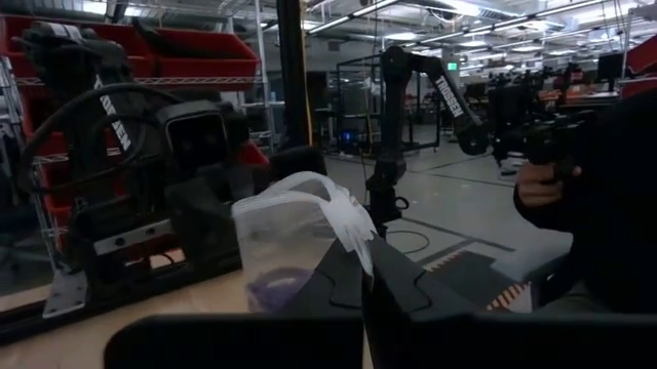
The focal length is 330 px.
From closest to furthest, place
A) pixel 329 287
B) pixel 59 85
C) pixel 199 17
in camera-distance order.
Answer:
pixel 329 287 < pixel 59 85 < pixel 199 17

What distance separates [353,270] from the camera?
0.246 feet

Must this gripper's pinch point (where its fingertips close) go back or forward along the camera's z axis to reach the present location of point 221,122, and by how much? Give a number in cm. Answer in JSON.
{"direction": "forward", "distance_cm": 16.0}

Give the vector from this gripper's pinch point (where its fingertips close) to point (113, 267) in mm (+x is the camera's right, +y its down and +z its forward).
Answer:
(-178, 43, 145)

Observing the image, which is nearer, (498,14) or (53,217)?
(53,217)

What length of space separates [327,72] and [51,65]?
556.8 cm

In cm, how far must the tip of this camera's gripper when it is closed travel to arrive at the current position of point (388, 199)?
72.3

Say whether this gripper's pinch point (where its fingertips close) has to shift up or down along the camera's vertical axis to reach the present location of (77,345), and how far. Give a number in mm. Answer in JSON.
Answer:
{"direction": "down", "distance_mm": 190}

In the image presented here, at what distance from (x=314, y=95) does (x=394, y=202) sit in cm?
519.9

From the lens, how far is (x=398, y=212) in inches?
33.09

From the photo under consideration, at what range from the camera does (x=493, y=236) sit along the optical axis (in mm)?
2552

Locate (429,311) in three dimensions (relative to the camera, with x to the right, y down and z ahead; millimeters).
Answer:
(17, 22, 57)

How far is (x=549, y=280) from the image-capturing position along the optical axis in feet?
2.652

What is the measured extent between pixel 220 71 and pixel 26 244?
211.0 centimetres

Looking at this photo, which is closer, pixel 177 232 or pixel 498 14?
pixel 177 232

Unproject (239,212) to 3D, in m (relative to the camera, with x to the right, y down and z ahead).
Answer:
(-0.034, 0.009, 0.124)

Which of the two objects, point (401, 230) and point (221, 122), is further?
point (401, 230)

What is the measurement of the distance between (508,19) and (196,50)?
5394 millimetres

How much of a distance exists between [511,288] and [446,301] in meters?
2.103

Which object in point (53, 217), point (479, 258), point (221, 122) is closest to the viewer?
point (221, 122)

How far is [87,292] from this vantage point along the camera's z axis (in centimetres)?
51.8

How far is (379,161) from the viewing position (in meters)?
0.806

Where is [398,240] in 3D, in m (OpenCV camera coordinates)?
(0.530, 0.412, 2.584)

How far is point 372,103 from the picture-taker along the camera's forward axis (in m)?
5.647

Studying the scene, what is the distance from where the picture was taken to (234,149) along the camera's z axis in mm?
282

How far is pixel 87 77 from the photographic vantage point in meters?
0.383

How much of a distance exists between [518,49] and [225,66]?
17.656ft
